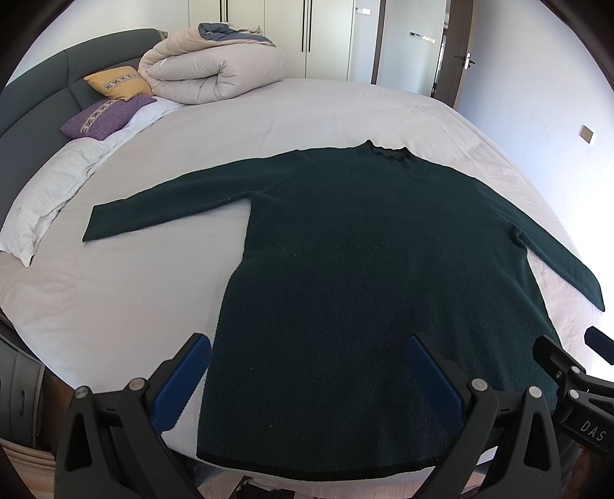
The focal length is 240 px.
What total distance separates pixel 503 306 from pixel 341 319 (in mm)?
193

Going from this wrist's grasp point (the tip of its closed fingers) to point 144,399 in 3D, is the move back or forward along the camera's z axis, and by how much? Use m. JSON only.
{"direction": "back", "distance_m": 0.074}

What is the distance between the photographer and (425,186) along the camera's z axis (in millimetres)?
327

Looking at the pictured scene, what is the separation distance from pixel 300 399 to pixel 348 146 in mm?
433

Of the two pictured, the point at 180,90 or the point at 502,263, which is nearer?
the point at 502,263

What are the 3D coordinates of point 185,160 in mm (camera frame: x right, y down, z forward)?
(-238, -204, 388)

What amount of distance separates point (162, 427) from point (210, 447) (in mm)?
103

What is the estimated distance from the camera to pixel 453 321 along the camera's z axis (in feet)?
0.625

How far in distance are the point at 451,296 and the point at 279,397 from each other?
0.187m

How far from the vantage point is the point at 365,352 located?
0.174 m

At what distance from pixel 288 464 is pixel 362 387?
8.0cm

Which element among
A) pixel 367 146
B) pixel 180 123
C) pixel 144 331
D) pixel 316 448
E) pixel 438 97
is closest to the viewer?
pixel 316 448

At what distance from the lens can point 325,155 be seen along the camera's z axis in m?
0.372

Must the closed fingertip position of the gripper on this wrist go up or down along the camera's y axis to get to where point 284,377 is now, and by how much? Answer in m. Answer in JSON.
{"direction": "down", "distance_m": 0.050}

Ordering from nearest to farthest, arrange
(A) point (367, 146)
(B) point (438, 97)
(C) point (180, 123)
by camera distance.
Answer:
(A) point (367, 146), (C) point (180, 123), (B) point (438, 97)

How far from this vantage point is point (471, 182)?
1.152ft

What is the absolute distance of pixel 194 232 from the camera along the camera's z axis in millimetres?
265

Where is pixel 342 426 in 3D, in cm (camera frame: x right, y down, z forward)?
(2.6, 11.5, 13.7)

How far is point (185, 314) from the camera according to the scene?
199 mm

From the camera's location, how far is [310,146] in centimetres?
41.3

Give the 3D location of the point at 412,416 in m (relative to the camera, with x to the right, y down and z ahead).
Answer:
(0.080, 0.116, 0.139)

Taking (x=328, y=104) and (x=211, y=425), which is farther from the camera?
(x=328, y=104)

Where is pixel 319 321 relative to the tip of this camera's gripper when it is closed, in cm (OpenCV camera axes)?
(1.1, 1.2, 6.1)

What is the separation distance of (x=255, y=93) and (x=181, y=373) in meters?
1.007

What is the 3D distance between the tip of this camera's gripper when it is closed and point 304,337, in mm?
57

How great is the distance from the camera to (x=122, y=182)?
0.359 meters

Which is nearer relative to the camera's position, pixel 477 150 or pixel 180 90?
pixel 477 150
